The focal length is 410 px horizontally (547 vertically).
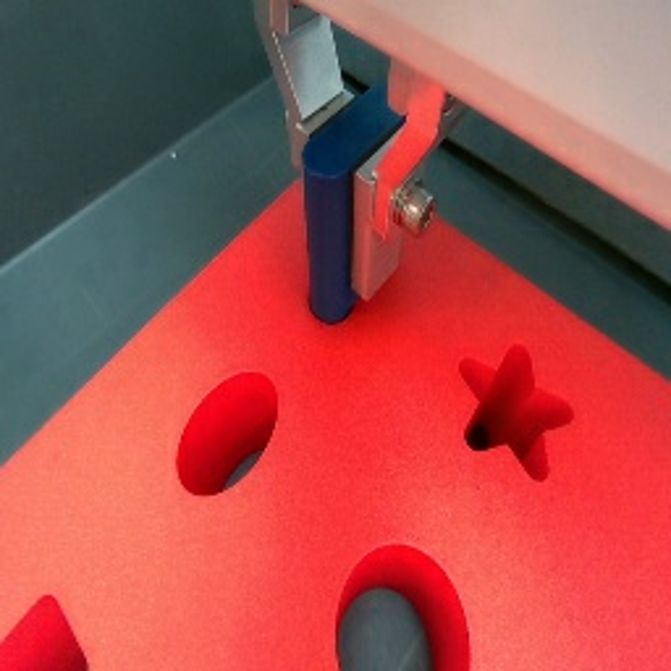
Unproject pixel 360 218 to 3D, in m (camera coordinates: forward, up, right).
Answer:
(0.124, 0.026, 0.010)

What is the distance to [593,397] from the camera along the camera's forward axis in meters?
0.140

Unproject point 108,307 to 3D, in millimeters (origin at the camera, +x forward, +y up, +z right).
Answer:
(219, 11, -118)

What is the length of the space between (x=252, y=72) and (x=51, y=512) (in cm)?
25.7

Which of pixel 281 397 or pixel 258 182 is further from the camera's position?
pixel 258 182

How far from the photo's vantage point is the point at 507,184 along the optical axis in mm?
254

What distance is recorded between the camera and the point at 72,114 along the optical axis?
0.230 metres

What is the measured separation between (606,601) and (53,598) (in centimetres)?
15.5

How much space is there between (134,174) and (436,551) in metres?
0.250

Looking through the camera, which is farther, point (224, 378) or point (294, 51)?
point (224, 378)

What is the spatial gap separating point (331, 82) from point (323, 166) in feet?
0.100

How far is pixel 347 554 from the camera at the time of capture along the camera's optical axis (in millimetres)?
118

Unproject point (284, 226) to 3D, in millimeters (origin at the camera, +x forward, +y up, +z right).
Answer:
(176, 35, -19)

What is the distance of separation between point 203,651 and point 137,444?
0.053 meters

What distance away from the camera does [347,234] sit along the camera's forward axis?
128 millimetres

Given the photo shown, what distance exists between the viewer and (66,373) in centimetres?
20.2

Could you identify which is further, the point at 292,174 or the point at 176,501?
the point at 292,174

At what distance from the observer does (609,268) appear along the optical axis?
23.0 centimetres

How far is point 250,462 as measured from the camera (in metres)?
0.175

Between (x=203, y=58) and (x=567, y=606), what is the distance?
292mm

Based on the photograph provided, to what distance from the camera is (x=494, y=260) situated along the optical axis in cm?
16.7
